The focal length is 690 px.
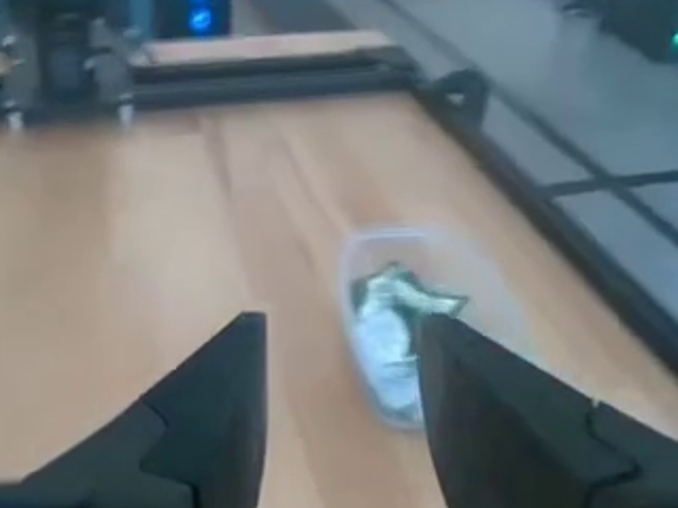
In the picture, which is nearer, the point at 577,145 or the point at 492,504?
the point at 492,504

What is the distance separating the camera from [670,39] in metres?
3.225

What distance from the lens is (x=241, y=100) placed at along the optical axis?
712 millimetres

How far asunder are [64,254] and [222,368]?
0.452 meters

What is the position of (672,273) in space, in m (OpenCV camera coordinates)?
(0.914, 0.052, 1.988)

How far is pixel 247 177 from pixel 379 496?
1.046 ft

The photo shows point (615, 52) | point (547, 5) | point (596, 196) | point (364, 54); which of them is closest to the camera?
point (364, 54)

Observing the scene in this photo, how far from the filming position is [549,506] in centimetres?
6.9

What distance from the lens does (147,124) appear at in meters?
0.659

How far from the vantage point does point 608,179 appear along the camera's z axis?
2.395 meters

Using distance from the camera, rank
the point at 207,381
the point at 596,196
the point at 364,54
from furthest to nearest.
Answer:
the point at 596,196 → the point at 364,54 → the point at 207,381

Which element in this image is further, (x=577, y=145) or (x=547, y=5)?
(x=547, y=5)

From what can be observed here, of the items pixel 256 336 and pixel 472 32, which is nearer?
pixel 256 336

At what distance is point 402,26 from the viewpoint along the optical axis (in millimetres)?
3435

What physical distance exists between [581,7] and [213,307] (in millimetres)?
3888

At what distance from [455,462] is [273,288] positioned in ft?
1.307

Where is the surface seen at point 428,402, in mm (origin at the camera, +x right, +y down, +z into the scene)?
(13, 21, 102)

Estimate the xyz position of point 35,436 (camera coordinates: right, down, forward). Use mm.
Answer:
(-167, 100, 366)

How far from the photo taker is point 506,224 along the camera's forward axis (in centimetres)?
57.1

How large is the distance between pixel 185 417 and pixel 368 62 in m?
0.752

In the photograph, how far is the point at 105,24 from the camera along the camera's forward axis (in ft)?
2.123

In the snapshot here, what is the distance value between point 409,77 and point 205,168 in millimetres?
275

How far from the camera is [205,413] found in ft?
0.225
